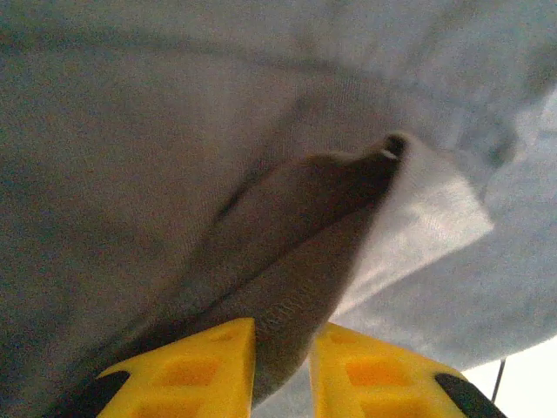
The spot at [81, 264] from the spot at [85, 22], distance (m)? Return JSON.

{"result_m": 0.057}

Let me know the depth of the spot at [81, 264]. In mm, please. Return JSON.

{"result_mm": 86}

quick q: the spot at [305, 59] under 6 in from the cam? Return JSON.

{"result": true}

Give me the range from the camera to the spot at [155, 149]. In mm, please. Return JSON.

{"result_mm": 87}

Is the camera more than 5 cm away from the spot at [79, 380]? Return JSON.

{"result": true}

